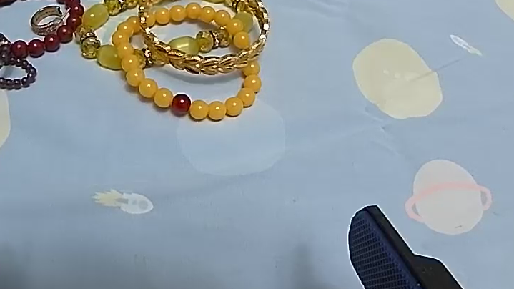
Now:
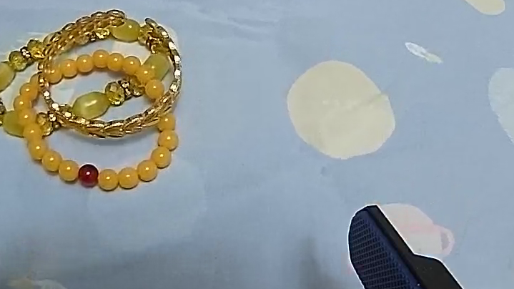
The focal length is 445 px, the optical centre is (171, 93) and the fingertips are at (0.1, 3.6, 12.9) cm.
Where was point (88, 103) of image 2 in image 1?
[181, 45]
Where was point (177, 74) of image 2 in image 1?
[265, 28]
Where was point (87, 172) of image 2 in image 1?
[181, 100]
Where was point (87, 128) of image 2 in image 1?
[184, 62]
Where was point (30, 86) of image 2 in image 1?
[128, 24]
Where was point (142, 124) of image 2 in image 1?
[234, 63]
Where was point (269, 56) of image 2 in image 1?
[339, 29]
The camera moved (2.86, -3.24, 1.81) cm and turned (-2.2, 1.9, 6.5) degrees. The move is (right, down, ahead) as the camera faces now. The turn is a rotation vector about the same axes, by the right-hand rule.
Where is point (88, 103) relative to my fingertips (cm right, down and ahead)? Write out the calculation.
Match in image 1: (181, 45)
Lens distortion: small
Without the rotation = (181, 45) rotated by (2.2, -1.9, -6.5) degrees = (160, 28)
Disparity in y = 28 - 103 = -75 px
Pixels from centre = 28 - 93 = -65 px
Depth = (focal length * move down - pixels from centre * move ahead) / disparity = (445 * (-3.24) - (-65) * 1.81) / (-75) = (-1441.8 - (-117.65)) / (-75) = -1324.15 / (-75) = 17.7 cm
Right of the camera = (x - centre x) * depth / focal length = (88 - 171) * 17.7 / 445 = -3.3 cm
Down from the camera = (y - centre y) * depth / focal length = (103 - 93) * 17.7 / 445 = 0.4 cm
Offset = (right, down, depth) - fingertips = (-3.3, 0.4, 17.7) - (0.1, 3.6, 12.9) = (-3.4, -3.2, 4.8) cm
Would the fingertips close on that exact spot? no
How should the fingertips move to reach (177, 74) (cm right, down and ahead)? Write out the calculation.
Match in image 1: (265, 28)
Lens distortion: small
Without the rotation = (265, 28) rotated by (2.2, -1.9, -6.5) degrees = (241, 2)
Disparity in y = 2 - 74 = -72 px
Pixels from centre = 2 - 93 = -91 px
Depth = (focal length * move down - pixels from centre * move ahead) / disparity = (445 * (-3.24) - (-91) * 1.81) / (-72) = (-1441.8 - (-164.71)) / (-72) = -1277.09 / (-72) = 17.7 cm
Right of the camera = (x - centre x) * depth / focal length = (177 - 171) * 17.7 / 445 = 0.2 cm
Down from the camera = (y - centre y) * depth / focal length = (74 - 93) * 17.7 / 445 = -0.8 cm
Offset = (right, down, depth) - fingertips = (0.2, -0.8, 17.7) - (0.1, 3.6, 12.9) = (0.1, -4.4, 4.8) cm
Would the fingertips close on that exact spot? no
